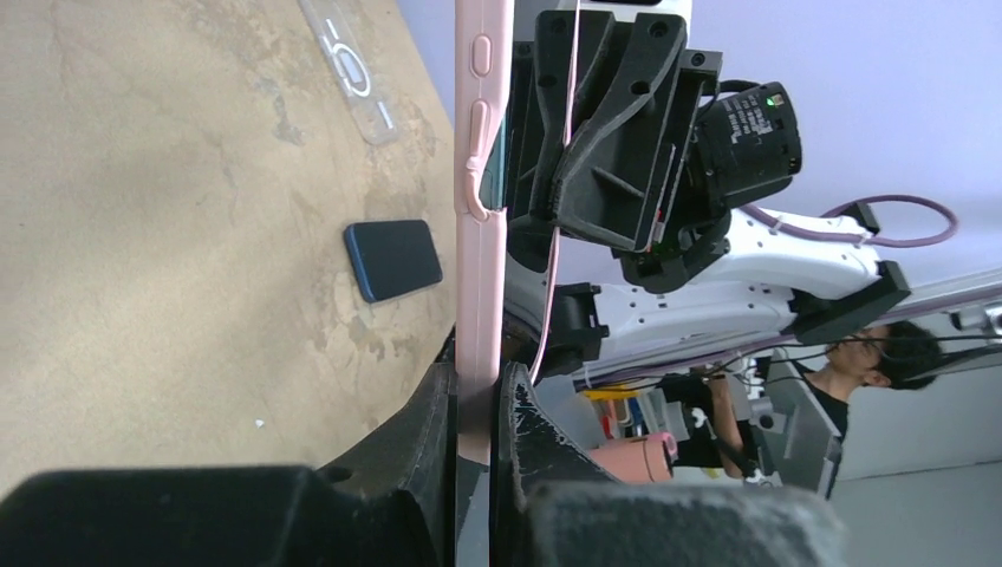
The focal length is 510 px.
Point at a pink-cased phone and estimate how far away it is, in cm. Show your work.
Location: (474, 345)
Edge pixels: (458, 231), (506, 232)
Span in pixels = sqrt((506 - 458)**2 + (232 - 231)**2) = 48 px
Actual span ~ 1.1 cm
Depth = focal length * actual span / span in pixels = 510 * 1.1 / 48 = 11.7 cm
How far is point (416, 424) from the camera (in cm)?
9.5
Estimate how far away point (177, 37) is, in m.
0.33
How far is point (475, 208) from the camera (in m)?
0.11
